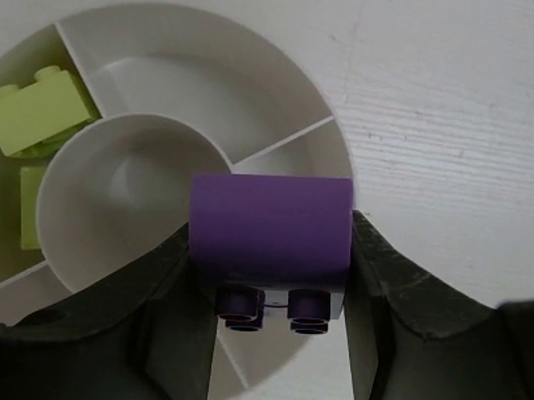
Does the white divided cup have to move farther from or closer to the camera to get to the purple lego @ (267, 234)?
closer
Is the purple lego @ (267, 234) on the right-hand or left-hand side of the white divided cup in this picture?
right
